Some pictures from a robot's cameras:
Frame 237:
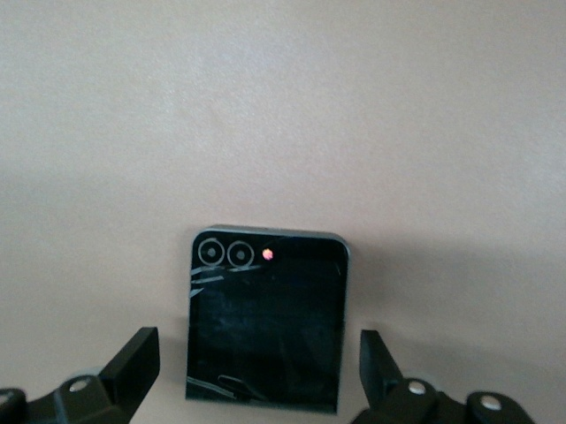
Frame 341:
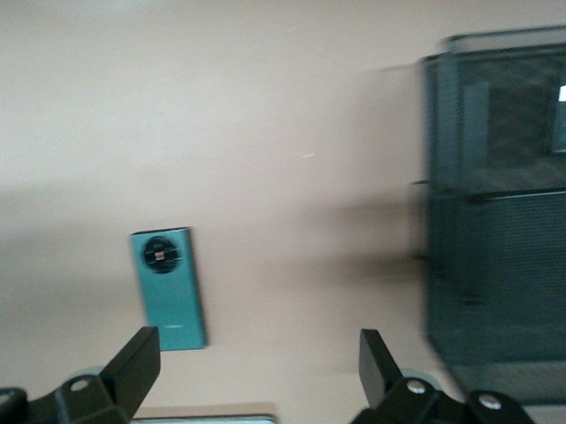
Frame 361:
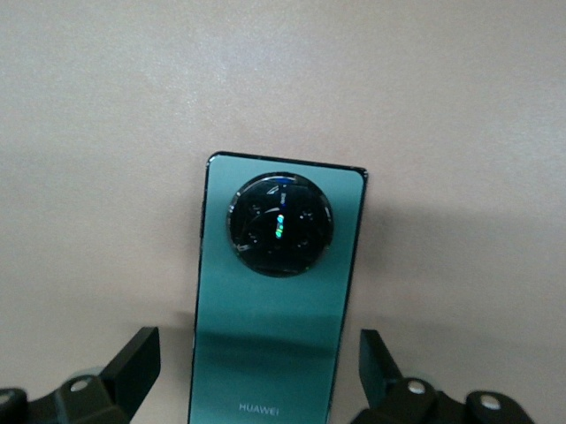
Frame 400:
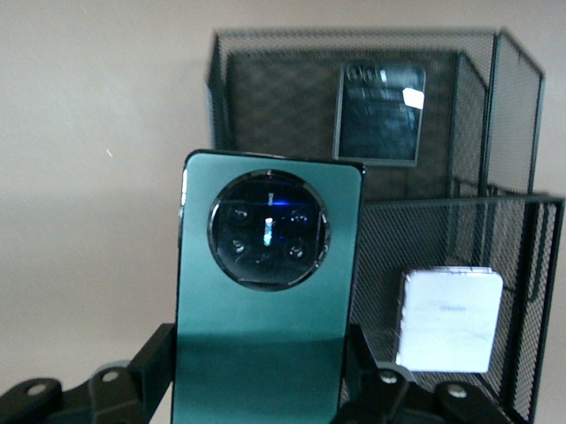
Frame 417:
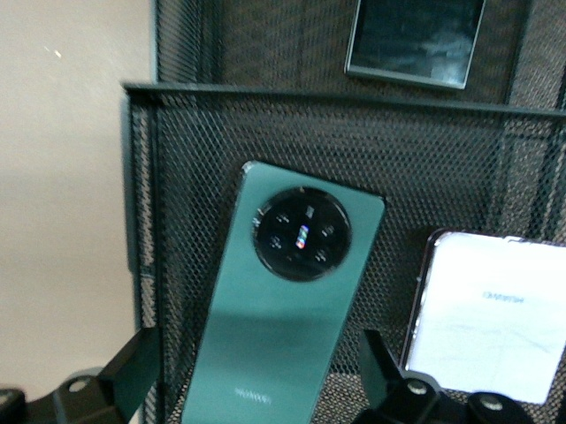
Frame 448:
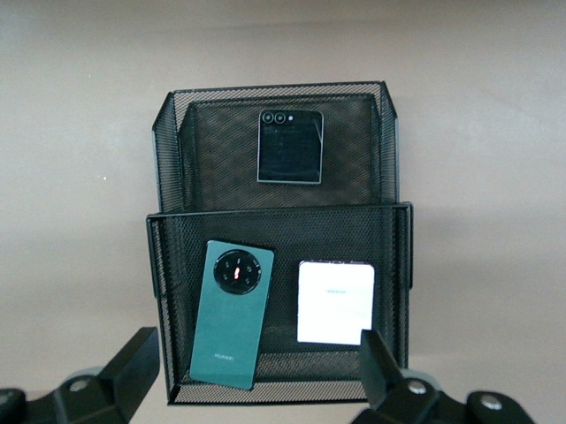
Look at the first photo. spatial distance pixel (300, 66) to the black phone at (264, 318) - 5 inches
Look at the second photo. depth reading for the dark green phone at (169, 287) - 17 inches
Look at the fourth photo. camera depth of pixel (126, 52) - 13 inches
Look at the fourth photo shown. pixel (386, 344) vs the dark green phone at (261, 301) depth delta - 6 inches
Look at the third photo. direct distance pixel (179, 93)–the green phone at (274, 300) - 4 inches
